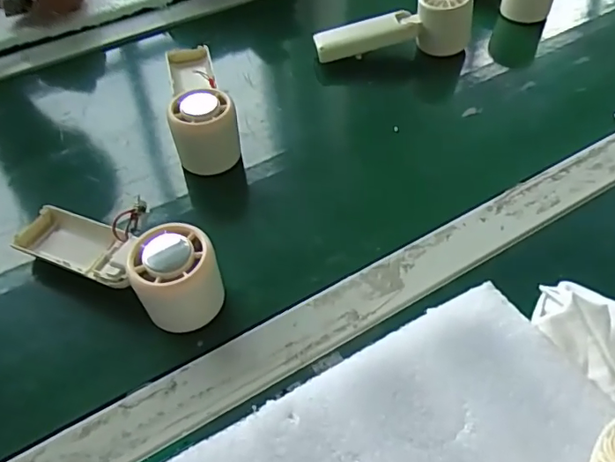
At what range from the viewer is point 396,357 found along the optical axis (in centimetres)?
31.3

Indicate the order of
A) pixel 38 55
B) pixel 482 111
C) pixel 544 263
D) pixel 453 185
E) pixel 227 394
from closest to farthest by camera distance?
pixel 227 394, pixel 544 263, pixel 453 185, pixel 482 111, pixel 38 55

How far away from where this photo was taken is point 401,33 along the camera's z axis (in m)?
0.548

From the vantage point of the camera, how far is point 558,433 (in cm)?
28.8

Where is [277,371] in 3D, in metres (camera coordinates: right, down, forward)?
(-0.020, 0.090, 0.341)

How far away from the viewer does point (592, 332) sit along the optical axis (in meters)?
0.315

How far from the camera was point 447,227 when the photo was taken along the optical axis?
1.354 feet

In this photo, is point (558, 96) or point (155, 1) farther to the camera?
point (155, 1)

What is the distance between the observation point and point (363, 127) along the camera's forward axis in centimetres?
49.9

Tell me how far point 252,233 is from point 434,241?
142 millimetres

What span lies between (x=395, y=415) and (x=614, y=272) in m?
0.208

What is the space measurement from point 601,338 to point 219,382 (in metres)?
0.233

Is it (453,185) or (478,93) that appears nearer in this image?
(453,185)

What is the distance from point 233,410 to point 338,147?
254 mm

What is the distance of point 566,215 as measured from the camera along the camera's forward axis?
417 millimetres

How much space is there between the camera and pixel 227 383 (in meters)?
0.337

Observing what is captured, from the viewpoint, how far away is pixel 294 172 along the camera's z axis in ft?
1.527

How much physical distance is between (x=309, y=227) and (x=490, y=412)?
19.2 cm

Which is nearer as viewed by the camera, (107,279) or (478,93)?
(107,279)

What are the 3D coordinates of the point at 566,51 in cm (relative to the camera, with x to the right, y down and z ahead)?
(27.7, -19.2, 56.7)

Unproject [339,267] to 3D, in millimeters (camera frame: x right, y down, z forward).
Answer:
(24, 27, 397)

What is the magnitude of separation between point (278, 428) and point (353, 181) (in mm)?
231

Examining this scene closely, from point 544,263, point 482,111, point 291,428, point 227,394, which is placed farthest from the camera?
point 482,111
